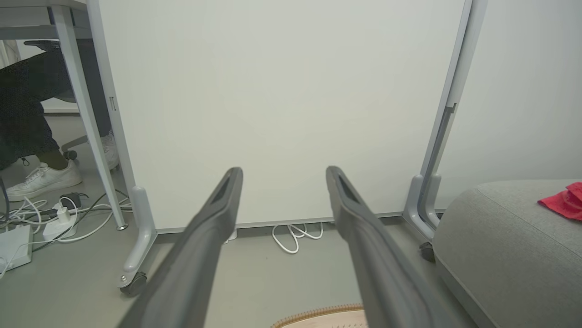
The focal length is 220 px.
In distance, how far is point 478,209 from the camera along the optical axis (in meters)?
0.52

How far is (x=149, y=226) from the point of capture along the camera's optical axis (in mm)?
720

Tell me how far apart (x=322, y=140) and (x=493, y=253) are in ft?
1.61

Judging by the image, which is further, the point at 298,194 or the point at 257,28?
the point at 298,194

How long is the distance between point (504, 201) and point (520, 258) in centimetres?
13.3

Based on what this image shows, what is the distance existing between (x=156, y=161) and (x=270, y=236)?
471 millimetres

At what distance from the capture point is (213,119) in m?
0.63

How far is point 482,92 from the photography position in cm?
72.7

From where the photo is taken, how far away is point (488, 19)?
634mm

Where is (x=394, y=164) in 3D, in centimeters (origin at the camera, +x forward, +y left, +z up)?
(78.9, -36.5, -2.7)

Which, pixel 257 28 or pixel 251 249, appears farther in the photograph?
pixel 251 249

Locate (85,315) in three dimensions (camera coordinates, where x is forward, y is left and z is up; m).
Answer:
(0.543, 0.541, -0.416)

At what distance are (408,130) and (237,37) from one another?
1.979 feet

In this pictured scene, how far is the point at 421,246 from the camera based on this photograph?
792mm

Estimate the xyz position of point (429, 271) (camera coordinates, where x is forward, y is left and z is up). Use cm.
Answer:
(71.3, -45.1, -37.5)

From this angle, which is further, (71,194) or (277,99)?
(71,194)

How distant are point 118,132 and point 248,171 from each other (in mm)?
380

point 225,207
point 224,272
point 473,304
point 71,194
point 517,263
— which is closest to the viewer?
point 225,207

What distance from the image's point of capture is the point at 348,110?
0.69 metres

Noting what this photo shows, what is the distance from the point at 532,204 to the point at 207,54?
2.709 feet

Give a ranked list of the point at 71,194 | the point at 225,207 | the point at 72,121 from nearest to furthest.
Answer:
the point at 225,207 < the point at 71,194 < the point at 72,121

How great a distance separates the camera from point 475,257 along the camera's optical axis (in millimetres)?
498

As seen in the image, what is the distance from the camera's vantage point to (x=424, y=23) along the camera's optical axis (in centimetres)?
61.9
